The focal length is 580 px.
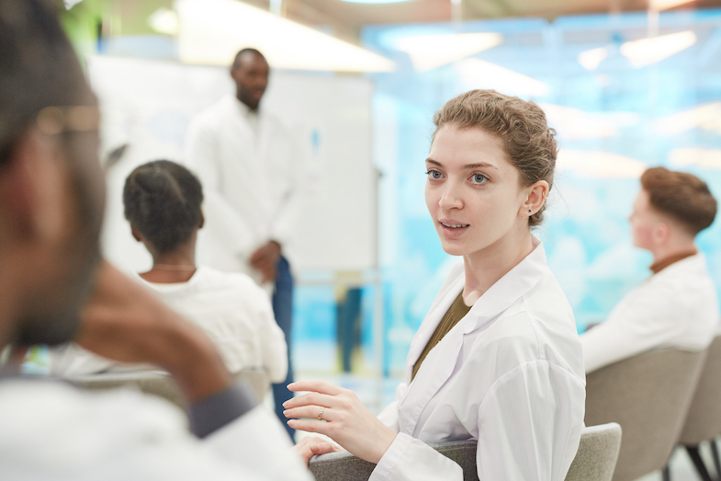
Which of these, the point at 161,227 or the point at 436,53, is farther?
the point at 436,53

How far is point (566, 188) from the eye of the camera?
163 inches

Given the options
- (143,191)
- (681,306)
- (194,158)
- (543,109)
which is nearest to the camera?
(543,109)

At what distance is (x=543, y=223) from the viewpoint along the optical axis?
4.39 feet

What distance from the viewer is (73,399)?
24 cm

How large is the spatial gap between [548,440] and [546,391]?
3.0 inches

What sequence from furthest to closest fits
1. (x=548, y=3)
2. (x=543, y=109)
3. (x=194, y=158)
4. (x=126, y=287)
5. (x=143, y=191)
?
1. (x=548, y=3)
2. (x=194, y=158)
3. (x=143, y=191)
4. (x=543, y=109)
5. (x=126, y=287)

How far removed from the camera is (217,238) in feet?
8.49

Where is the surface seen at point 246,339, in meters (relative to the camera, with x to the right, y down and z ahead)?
(-0.31, 0.27, 1.57)

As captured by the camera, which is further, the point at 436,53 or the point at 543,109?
the point at 436,53

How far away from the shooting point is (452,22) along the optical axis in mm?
4606

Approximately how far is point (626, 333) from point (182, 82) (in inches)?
112

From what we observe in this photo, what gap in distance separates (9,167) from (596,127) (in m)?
4.82

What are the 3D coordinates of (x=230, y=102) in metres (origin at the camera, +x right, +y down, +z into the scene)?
(-0.61, -0.65, 2.73)

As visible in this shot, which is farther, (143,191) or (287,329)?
(287,329)

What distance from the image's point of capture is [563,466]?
0.97 metres

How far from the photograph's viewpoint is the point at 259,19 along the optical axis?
4264 mm

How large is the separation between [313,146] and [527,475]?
308cm

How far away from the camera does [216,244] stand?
102 inches

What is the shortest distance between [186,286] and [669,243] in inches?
63.6

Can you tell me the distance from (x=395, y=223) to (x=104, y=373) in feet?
11.9

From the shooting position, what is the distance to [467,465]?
0.99 m

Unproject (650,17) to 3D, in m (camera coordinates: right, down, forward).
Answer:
(2.24, -1.71, 4.49)
